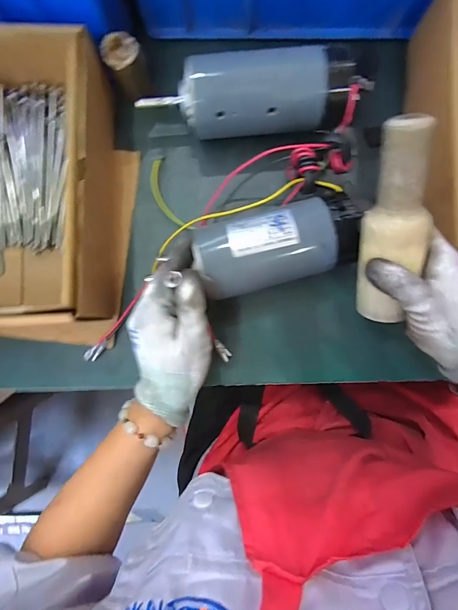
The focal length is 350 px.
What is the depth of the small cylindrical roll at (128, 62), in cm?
36.1
